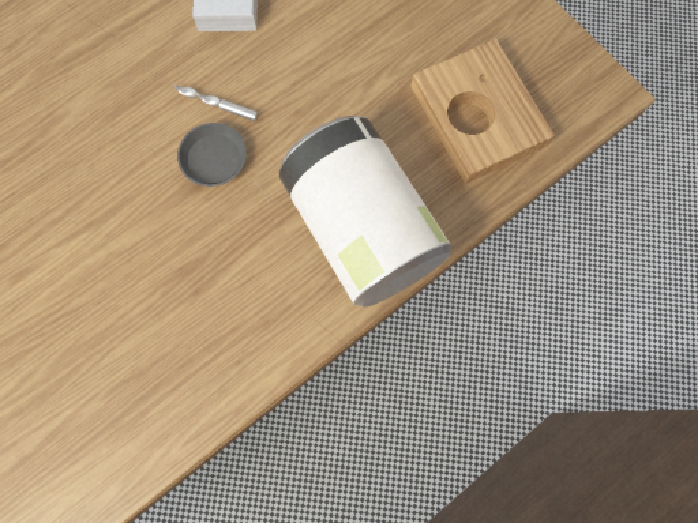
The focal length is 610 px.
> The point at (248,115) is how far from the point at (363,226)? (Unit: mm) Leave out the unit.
152
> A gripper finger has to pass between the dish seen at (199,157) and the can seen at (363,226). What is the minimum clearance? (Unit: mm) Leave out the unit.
38
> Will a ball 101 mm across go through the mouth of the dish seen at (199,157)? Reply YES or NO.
NO.
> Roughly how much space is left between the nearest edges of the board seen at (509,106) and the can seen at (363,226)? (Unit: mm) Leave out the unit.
50
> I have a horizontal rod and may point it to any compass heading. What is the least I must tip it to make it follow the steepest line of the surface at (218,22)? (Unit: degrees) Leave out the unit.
89
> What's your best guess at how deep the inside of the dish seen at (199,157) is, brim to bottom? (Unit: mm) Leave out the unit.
8
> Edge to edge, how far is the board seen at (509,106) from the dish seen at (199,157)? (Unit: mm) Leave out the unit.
136
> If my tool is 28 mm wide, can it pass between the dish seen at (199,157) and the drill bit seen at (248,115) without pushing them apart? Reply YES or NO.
NO.
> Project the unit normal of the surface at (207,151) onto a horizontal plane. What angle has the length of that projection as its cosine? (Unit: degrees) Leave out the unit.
90
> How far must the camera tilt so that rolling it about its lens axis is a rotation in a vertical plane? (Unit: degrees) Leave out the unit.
76
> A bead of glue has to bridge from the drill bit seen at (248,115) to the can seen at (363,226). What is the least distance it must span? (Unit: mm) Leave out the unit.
59
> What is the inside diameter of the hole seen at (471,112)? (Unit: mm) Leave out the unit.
35
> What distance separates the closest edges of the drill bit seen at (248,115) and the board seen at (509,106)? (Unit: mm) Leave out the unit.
120
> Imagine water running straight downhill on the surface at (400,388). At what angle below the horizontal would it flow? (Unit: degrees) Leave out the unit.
0
